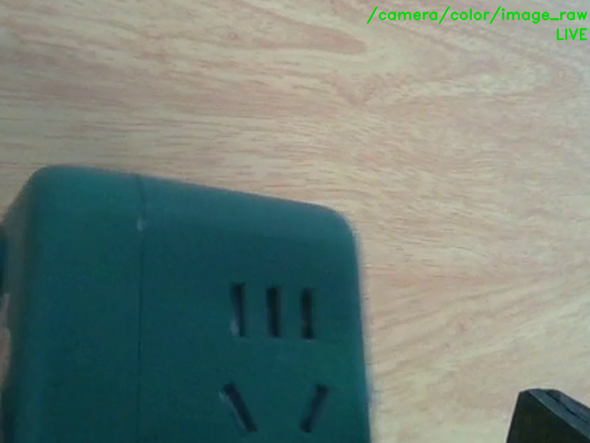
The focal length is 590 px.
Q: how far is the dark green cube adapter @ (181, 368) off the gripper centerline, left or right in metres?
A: left 0.008 m
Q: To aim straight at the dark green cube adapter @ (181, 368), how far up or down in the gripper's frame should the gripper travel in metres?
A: up 0.018 m
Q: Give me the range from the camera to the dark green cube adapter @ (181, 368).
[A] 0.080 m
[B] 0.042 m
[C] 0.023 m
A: A
